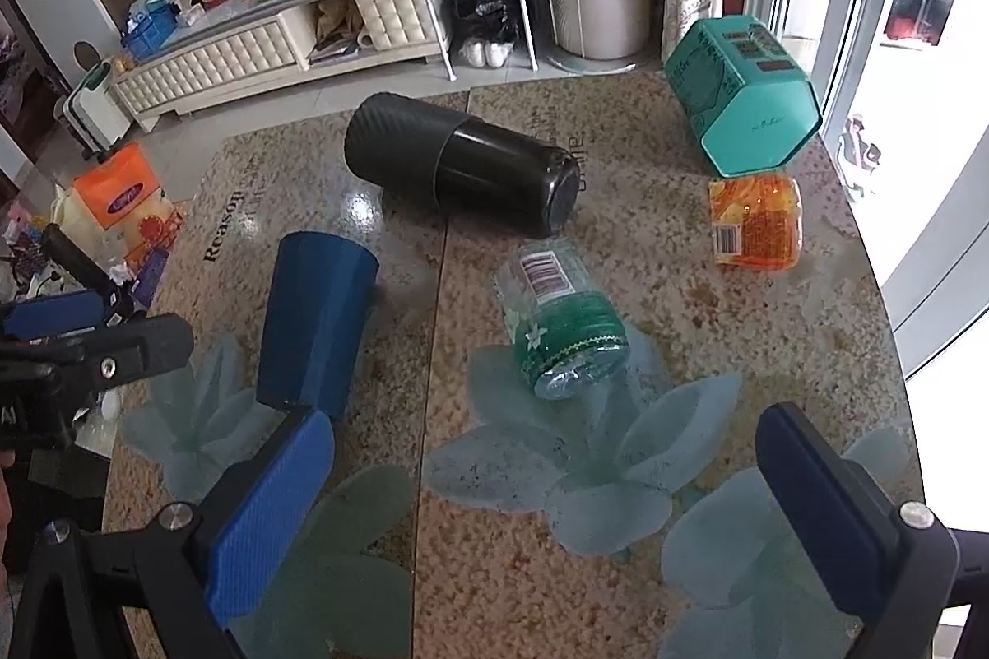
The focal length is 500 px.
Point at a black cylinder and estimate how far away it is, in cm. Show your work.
Pixel: (444, 158)
Edges: (445, 211), (477, 118)
Apparent size = √((477 − 445)² + (211 − 118)²) = 98 px
Real size ≈ 7.1 cm
Depth = focal length × real size ÷ apparent size = 500 × 7.1 ÷ 98 = 36.2 cm
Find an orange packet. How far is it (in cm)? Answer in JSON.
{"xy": [755, 211], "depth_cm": 29.1}
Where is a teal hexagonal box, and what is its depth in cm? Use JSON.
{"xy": [750, 103], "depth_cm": 31.6}
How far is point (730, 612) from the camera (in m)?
0.219
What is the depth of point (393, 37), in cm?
184.8
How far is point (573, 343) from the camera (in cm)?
25.8
